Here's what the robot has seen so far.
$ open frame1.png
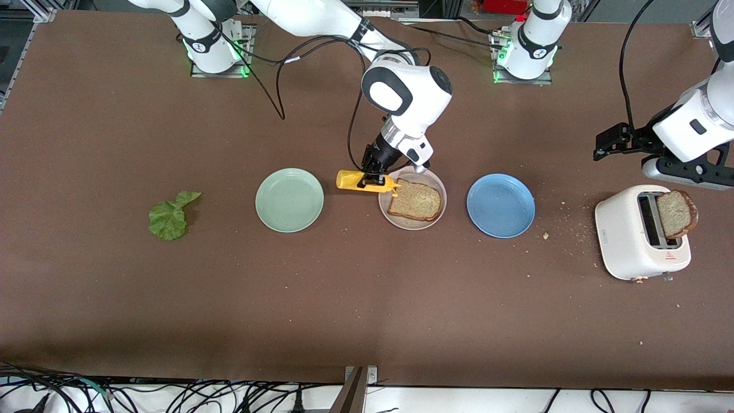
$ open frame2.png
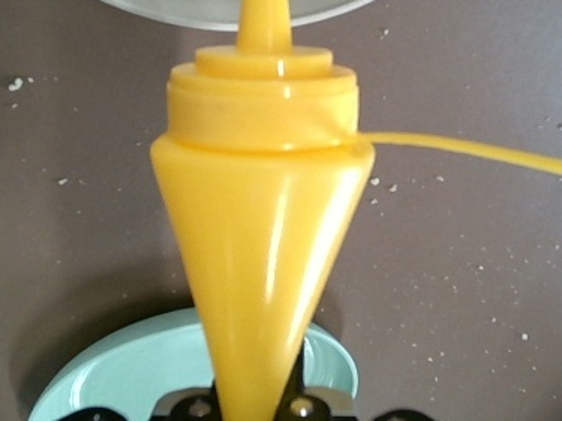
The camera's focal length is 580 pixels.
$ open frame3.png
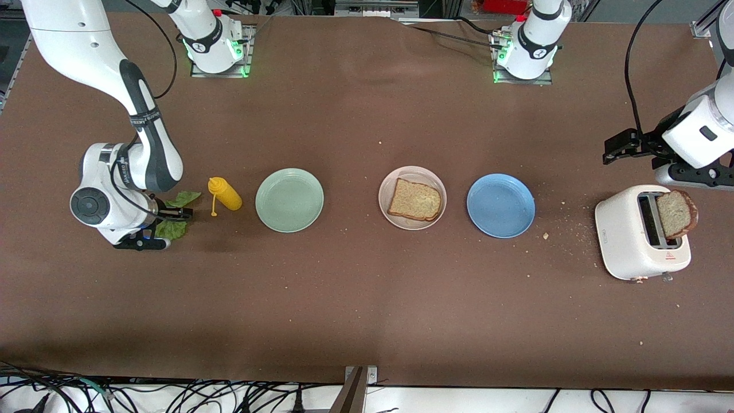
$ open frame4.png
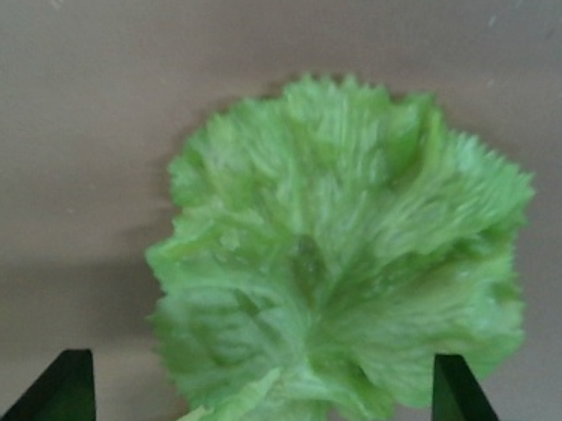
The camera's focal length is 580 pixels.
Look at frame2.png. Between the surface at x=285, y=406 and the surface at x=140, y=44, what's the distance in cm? approximately 15.5 cm
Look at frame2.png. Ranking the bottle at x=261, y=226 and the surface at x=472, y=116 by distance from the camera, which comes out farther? the surface at x=472, y=116
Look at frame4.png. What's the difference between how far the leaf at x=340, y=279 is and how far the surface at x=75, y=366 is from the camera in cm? approximately 3.5 cm
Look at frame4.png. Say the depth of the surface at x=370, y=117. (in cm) approximately 16.3 cm
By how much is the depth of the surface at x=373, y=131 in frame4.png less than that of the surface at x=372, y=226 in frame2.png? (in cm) 16.1 cm
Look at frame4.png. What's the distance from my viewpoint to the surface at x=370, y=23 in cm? approximately 15.6 cm
